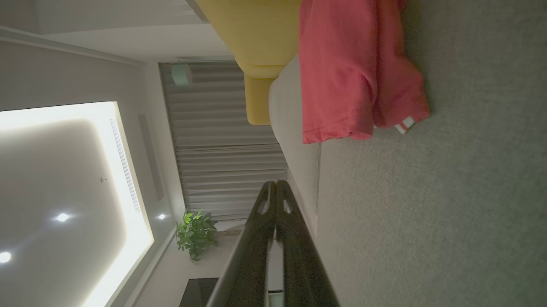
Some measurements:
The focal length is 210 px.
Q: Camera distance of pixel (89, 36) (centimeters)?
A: It's about 167.1 centimeters away.
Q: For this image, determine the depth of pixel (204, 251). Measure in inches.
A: I'd estimate 138.5 inches.
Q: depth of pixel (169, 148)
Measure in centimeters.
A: Pixel (169, 148) sits about 377.0 centimeters away.
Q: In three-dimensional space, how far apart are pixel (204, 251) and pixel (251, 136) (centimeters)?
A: I get 212.1 centimeters.
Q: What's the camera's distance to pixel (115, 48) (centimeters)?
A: Close to 218.7 centimeters.
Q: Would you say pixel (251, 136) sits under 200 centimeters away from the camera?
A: No.
